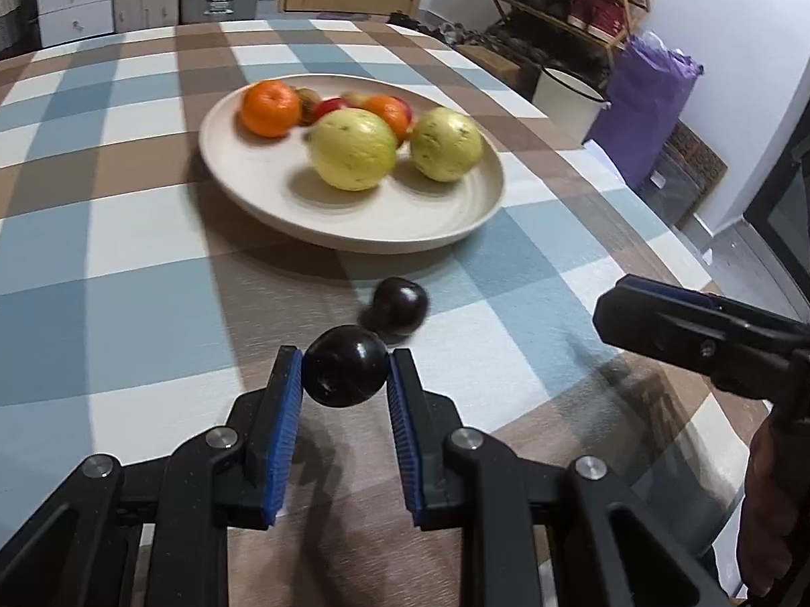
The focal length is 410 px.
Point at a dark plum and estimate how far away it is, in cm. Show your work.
Pixel: (346, 364)
Edge pixels: (345, 325), (345, 406)
Size in the image = 406 − 325 = 81 px
Physical size ≈ 2.5 cm
Distance = focal length × physical size / size in the image = 410 × 2.5 / 81 = 12.7 cm
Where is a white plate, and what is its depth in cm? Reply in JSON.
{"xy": [414, 212], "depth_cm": 26.0}
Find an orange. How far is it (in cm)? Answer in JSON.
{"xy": [272, 103], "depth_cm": 28.2}
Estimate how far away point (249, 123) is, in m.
0.286
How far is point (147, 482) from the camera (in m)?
0.067
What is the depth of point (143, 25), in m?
1.503
